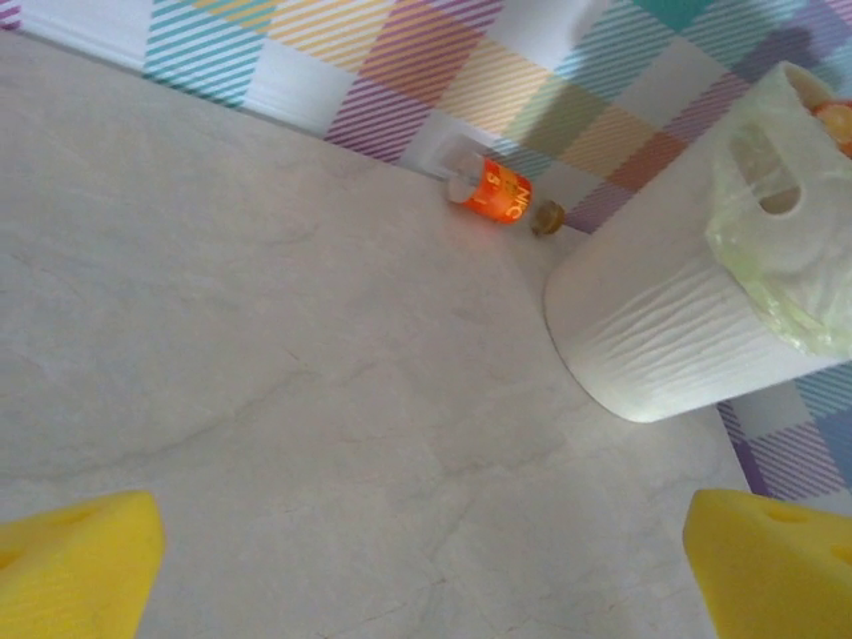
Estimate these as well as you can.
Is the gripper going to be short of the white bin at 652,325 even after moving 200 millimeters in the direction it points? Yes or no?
yes
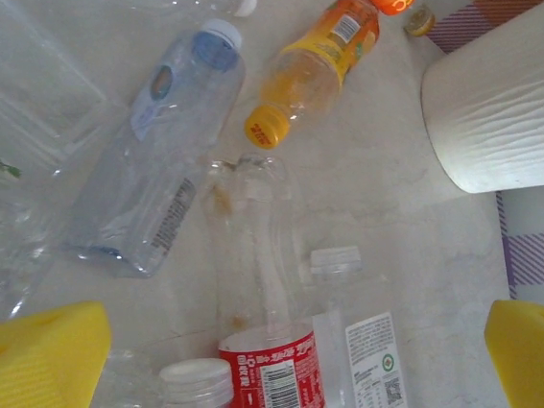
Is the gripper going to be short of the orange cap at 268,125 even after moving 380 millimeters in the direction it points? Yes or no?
no
